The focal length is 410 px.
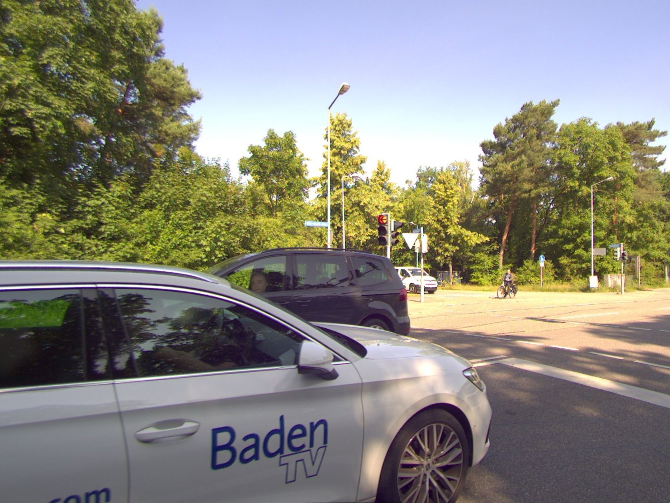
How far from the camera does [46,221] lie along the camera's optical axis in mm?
15317

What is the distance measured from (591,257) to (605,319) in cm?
2732

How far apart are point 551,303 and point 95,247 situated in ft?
59.8

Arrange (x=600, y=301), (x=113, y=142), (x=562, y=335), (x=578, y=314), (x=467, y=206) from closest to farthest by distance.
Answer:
1. (x=562, y=335)
2. (x=578, y=314)
3. (x=600, y=301)
4. (x=113, y=142)
5. (x=467, y=206)

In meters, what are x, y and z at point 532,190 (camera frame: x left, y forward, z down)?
(-18.54, 37.78, -5.49)

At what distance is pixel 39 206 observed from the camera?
55.0 feet

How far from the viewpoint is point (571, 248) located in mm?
37196

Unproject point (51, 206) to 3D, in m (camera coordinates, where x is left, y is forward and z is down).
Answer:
(10.45, 15.80, -1.59)

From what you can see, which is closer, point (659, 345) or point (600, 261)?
point (659, 345)

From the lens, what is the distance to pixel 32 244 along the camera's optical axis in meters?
14.1

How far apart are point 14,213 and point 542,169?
4115 centimetres

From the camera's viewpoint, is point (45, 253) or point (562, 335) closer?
point (562, 335)

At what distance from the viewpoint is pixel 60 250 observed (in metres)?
15.3

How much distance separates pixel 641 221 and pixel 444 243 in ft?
63.3

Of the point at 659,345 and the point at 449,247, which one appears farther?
the point at 449,247

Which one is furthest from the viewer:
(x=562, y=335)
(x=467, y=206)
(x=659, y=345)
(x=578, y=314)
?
(x=467, y=206)

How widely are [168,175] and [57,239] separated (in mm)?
4588

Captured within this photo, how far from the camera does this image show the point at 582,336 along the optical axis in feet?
26.6

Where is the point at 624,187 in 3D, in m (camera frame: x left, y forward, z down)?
(-25.64, 35.30, -5.46)

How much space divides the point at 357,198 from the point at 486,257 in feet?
59.7

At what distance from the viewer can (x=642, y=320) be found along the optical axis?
10.5 meters

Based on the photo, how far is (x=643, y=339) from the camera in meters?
7.77

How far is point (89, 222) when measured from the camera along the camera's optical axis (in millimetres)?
17730
